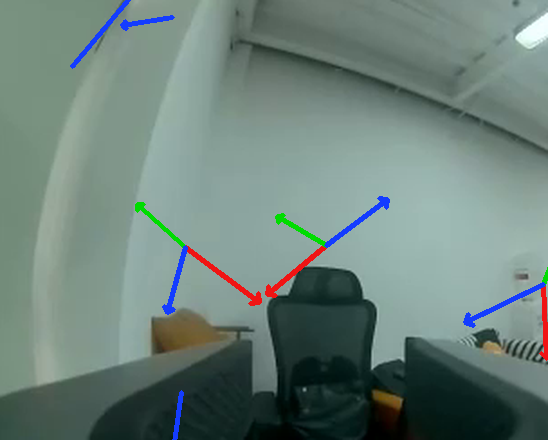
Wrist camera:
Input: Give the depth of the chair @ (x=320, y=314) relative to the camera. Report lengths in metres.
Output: 1.27 m.
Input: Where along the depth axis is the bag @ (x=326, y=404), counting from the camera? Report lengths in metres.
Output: 0.99 m.
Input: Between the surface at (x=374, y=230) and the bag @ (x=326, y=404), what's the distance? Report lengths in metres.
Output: 1.26 m.
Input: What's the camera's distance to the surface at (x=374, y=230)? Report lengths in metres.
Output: 1.90 m.
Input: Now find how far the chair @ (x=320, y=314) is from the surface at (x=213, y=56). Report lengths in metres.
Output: 1.38 m.
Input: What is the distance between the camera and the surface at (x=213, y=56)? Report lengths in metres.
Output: 1.27 m.
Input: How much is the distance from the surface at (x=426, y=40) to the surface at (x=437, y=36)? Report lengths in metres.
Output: 0.09 m.
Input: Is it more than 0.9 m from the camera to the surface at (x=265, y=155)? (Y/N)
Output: Y.
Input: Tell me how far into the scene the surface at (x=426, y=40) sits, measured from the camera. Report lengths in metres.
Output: 1.68 m.
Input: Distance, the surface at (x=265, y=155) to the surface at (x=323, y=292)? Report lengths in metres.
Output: 1.01 m.
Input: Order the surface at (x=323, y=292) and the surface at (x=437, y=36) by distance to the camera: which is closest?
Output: The surface at (x=323, y=292).
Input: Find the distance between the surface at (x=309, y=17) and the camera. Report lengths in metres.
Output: 1.74 m.
